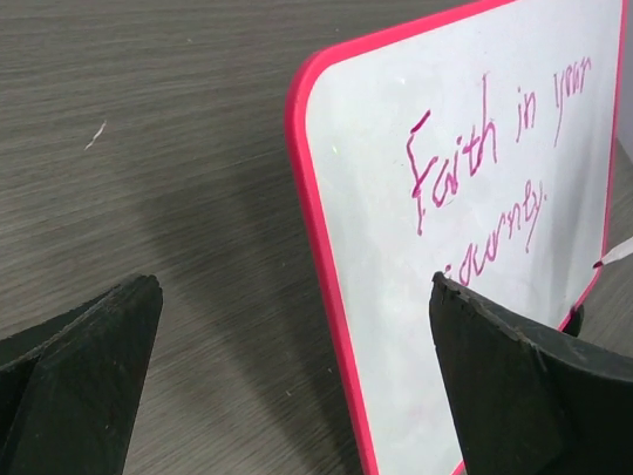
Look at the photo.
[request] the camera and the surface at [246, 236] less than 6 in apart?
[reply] No.
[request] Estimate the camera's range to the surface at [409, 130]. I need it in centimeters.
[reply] The surface at [409, 130] sits about 19.3 cm away.
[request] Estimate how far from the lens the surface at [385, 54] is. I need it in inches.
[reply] Close to 6.8 in.
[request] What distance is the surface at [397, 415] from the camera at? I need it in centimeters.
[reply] The camera is 23.1 cm from the surface at [397, 415].
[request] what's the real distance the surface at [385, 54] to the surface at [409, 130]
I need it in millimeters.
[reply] roughly 35 mm
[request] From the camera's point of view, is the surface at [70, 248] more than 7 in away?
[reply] Yes.
